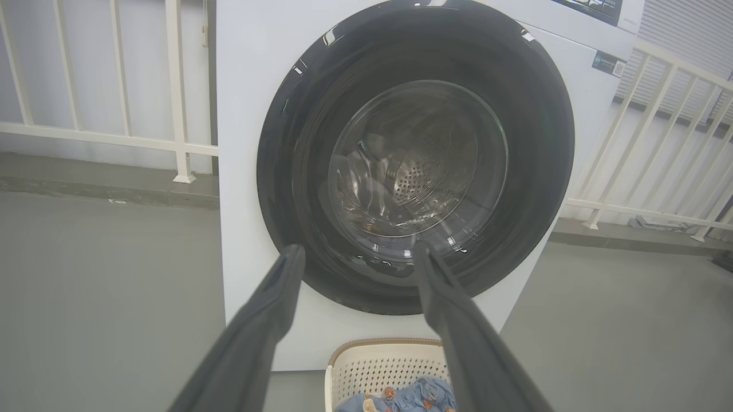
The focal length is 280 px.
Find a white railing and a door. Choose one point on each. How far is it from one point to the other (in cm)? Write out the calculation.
White railing: at (115, 138), depth ≈ 103.5 cm
Door: at (532, 172), depth ≈ 43.9 cm
Difference across the image ≈ 121.0 cm
Depth difference = 103.5 − 43.9 = 59.6 cm
Straight-line distance = √(difference across the image² + depth difference²) = √(121.0² + 59.6²) = 134.9 cm
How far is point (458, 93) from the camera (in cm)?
40.1
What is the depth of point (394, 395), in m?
0.555
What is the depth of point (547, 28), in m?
0.379
